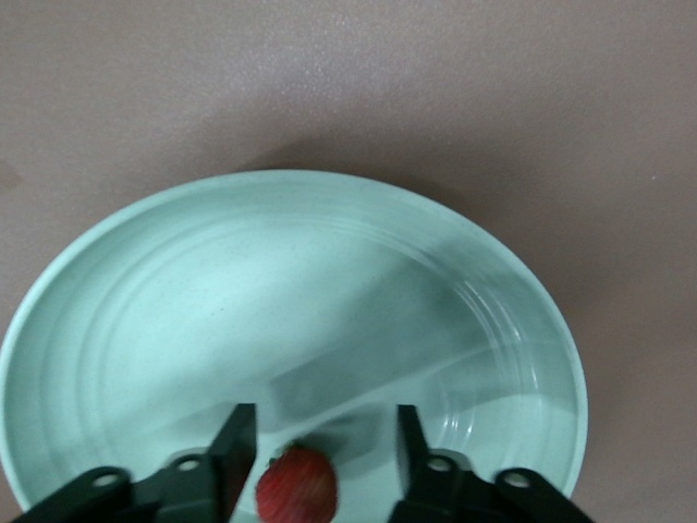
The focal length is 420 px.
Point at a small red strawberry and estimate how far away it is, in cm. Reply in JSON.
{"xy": [296, 486], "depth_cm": 14.5}
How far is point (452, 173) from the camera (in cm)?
13.8
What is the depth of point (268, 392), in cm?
15.6
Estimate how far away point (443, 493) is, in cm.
10.0
